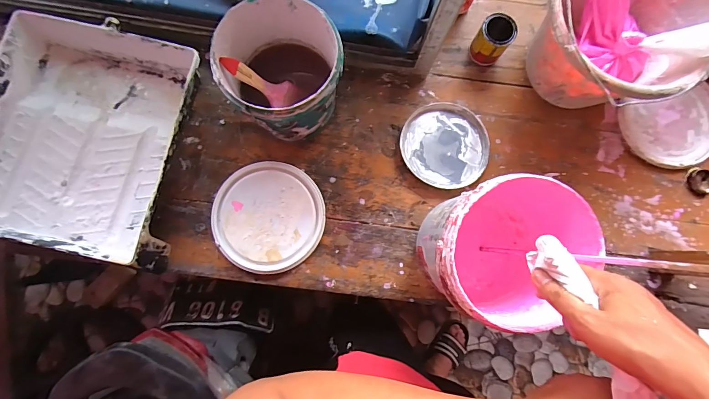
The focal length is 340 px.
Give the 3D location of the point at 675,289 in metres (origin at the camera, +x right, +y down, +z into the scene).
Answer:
(0.536, 0.150, 0.574)

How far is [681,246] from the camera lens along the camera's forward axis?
1.952 ft

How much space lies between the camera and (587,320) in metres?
0.28

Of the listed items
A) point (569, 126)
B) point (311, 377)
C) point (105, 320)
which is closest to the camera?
point (311, 377)

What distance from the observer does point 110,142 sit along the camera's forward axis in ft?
1.79

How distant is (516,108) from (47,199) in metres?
0.79

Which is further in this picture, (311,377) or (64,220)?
(64,220)

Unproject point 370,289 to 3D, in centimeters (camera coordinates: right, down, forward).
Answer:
(2.7, 14.8, 56.4)

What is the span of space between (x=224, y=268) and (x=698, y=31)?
0.75 m

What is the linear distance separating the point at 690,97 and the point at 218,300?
950 mm

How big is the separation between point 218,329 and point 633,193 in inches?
30.83

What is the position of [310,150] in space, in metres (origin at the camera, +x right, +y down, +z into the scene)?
(-0.074, -0.084, 0.587)

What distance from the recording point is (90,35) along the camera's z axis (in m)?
0.56

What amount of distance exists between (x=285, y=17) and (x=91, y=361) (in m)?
0.50

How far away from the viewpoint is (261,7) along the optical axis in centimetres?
46.7

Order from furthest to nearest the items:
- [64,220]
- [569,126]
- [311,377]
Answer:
[569,126] → [64,220] → [311,377]

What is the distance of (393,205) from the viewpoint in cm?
58.0

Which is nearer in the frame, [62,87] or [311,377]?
[311,377]

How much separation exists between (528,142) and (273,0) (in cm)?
47.3

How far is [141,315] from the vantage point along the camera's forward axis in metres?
1.27

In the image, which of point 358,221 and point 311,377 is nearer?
point 311,377

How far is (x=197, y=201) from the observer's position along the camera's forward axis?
0.57m

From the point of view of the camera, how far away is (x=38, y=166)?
53.7cm
